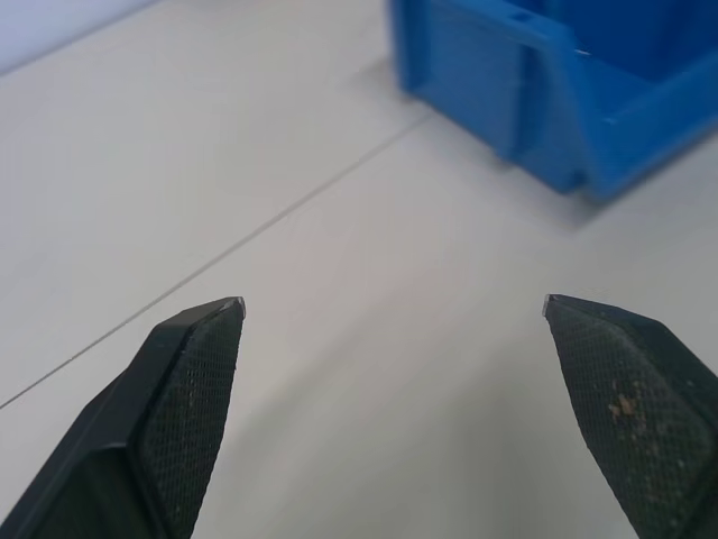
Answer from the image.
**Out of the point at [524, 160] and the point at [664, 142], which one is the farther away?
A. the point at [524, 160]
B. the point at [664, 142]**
A

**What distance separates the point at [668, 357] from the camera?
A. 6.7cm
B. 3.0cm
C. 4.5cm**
A

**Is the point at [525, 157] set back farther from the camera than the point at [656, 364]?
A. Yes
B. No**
A

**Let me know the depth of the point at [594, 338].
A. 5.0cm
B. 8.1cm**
B

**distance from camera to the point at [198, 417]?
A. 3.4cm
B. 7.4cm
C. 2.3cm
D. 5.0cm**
B

